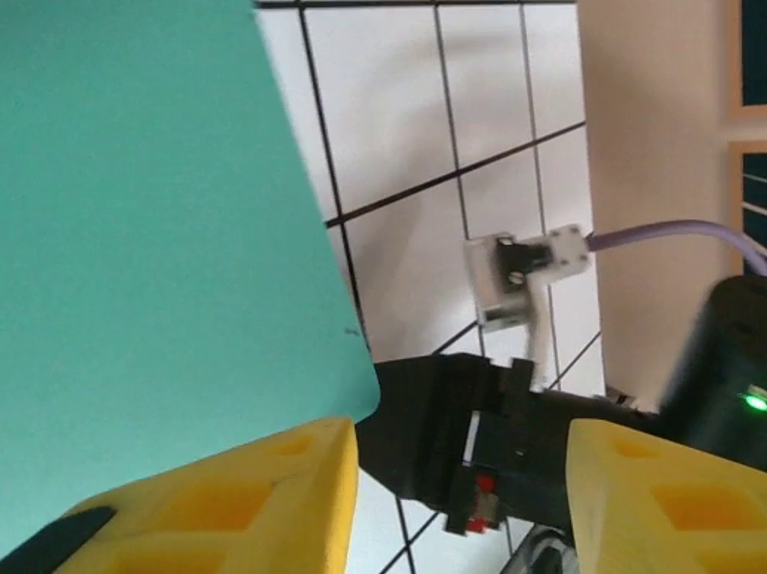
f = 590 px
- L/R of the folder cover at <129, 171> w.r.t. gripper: left
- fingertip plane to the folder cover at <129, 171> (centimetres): 11.4
